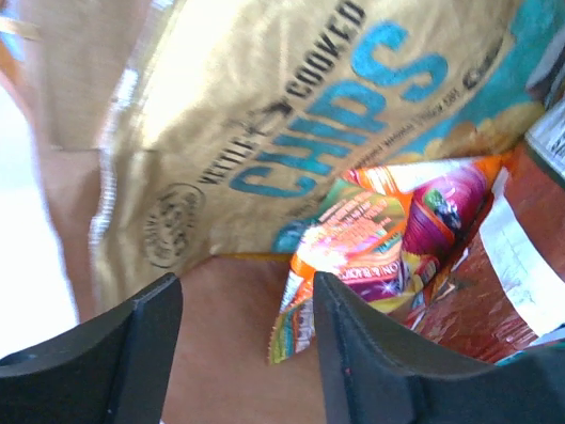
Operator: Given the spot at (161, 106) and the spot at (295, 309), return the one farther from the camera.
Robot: The spot at (295, 309)
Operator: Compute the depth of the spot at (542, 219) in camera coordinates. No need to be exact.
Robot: Around 5 inches
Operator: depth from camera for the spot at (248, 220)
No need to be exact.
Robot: Around 10 inches
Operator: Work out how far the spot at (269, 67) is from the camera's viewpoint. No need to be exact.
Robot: Around 6 inches
